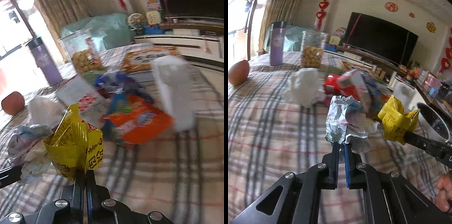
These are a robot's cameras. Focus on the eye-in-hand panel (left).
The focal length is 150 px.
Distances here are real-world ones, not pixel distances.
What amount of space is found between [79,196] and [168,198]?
90 millimetres

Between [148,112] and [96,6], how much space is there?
288.9 cm

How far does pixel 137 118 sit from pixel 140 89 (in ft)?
0.205

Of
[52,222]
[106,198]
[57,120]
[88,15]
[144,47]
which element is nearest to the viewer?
[52,222]

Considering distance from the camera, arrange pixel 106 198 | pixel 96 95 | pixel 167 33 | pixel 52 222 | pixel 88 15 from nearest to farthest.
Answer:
1. pixel 52 222
2. pixel 106 198
3. pixel 96 95
4. pixel 167 33
5. pixel 88 15

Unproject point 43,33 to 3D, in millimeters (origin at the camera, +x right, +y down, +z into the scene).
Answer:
(-1092, -1426, 2190)

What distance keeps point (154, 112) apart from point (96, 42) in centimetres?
185.0

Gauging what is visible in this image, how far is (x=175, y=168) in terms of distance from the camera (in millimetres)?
143

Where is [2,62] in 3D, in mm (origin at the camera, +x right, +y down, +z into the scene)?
(-2509, -1329, 2789)

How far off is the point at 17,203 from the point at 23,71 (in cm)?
383.9

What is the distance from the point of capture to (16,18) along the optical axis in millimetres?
2364

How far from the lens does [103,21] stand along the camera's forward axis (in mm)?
1920

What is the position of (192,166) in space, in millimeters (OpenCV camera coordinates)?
(90, 53, 137)

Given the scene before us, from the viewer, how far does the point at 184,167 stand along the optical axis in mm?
140

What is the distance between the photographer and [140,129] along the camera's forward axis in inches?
6.31

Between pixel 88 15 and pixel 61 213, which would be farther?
pixel 88 15

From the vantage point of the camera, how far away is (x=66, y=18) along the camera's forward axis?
2.194 meters

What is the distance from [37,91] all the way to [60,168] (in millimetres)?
527

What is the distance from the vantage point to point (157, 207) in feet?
0.361

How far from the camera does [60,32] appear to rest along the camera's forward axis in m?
2.155

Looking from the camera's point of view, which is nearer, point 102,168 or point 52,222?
point 52,222

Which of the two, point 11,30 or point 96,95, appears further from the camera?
point 11,30

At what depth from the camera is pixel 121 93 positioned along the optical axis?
20.7cm
